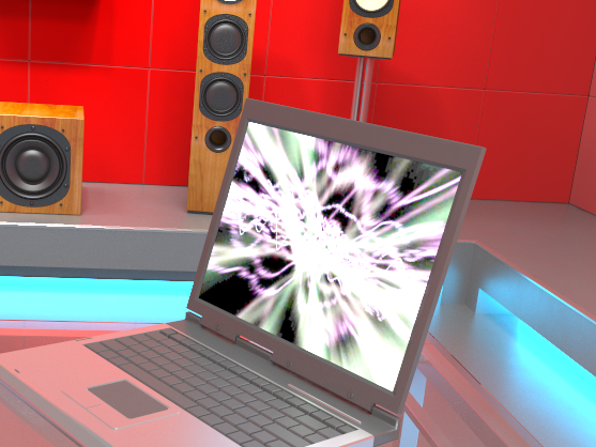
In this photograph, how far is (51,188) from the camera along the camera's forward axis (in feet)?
11.3

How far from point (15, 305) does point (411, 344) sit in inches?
99.6

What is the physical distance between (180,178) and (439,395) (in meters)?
3.20

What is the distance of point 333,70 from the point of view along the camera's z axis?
419 cm

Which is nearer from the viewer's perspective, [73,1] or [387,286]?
[387,286]

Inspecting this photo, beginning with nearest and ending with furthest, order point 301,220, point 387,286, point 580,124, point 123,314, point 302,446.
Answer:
1. point 302,446
2. point 387,286
3. point 301,220
4. point 123,314
5. point 580,124

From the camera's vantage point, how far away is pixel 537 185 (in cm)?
454

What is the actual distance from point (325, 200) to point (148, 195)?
9.80ft

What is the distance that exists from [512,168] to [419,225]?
3677 millimetres

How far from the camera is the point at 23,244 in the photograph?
328 centimetres

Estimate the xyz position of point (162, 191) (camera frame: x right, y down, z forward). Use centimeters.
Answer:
(-58, -13, 401)

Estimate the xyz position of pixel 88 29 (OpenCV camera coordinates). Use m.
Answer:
(-0.87, -0.80, 3.91)

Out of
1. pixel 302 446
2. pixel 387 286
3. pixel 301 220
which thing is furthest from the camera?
pixel 301 220

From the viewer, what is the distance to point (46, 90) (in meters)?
3.93

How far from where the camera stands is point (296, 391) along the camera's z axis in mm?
961

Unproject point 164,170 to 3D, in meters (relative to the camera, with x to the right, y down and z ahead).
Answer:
(-0.58, -0.23, 4.13)

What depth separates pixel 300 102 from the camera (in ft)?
13.7

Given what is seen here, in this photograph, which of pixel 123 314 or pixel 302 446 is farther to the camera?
pixel 123 314

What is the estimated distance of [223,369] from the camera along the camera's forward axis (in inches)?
39.3

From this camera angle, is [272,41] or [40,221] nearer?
[40,221]

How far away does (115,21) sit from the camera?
12.9 feet

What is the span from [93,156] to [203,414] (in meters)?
3.29

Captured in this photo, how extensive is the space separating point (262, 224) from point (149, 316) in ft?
7.29
